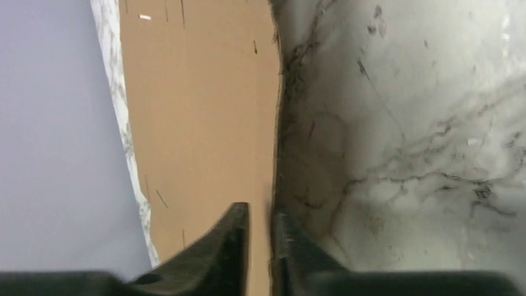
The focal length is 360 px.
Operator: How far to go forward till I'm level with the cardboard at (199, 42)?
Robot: 19.4 cm.
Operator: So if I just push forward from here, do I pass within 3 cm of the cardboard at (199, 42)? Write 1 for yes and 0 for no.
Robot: 0
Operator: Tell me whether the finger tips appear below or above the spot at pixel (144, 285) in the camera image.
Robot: Above.
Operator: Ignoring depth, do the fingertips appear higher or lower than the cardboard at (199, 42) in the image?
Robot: Lower.
